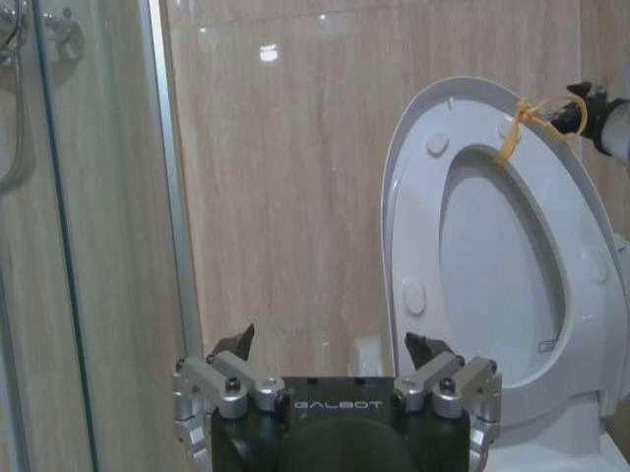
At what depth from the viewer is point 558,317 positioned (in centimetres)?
53.6

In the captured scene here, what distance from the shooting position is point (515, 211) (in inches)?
21.96

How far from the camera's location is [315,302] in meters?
0.824

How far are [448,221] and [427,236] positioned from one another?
77 millimetres

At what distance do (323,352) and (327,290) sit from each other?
0.122 meters

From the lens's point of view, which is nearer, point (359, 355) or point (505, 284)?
point (505, 284)

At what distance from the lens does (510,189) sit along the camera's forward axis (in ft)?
1.807

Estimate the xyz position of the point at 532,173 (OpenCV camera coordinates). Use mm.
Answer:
(353, -85, 526)

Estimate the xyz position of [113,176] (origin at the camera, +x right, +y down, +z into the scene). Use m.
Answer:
(-0.478, -0.115, 0.742)

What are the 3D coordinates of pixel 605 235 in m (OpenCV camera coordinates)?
(0.452, -0.008, 0.500)

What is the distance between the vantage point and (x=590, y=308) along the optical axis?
0.485 metres

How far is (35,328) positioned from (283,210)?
633 millimetres

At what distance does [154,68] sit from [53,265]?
42.9cm

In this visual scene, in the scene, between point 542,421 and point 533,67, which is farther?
point 533,67

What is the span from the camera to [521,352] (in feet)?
1.840

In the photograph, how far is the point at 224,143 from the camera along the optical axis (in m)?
0.793

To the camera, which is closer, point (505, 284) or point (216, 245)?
point (505, 284)

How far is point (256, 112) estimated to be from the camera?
2.602 ft

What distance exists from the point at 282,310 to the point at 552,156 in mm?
613

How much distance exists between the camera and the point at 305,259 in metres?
0.816

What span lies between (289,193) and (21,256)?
652 mm
